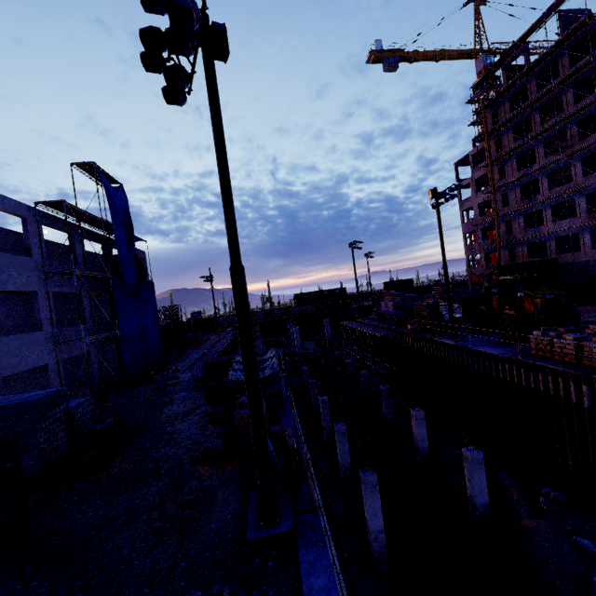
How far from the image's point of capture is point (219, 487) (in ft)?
26.5

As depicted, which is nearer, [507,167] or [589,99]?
[589,99]

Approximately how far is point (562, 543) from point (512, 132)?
156 ft

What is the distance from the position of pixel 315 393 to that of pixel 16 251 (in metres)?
25.1

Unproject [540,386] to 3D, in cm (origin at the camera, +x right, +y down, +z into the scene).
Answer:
(1191, 437, 1463)

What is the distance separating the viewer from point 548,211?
123ft

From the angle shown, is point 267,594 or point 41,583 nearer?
point 267,594

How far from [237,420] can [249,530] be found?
163 inches

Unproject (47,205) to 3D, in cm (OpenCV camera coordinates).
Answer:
(-1453, -538, 1731)

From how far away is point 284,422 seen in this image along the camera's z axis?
11.8 m

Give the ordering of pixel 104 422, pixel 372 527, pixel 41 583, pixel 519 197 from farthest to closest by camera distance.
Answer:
pixel 519 197, pixel 104 422, pixel 372 527, pixel 41 583

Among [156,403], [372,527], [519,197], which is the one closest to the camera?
[372,527]

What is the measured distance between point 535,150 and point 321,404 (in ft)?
150

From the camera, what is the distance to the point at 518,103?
136 feet

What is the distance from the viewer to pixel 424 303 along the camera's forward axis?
2650cm

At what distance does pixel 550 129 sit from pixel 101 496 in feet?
170

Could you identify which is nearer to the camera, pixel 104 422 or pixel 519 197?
pixel 104 422

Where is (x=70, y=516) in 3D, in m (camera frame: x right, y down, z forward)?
(-6.03, 5.79, 7.89)

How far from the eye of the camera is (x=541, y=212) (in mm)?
41719

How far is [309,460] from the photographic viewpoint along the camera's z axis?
6.53 m

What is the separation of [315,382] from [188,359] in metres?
12.6

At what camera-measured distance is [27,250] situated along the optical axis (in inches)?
637

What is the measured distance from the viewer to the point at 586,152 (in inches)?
1272
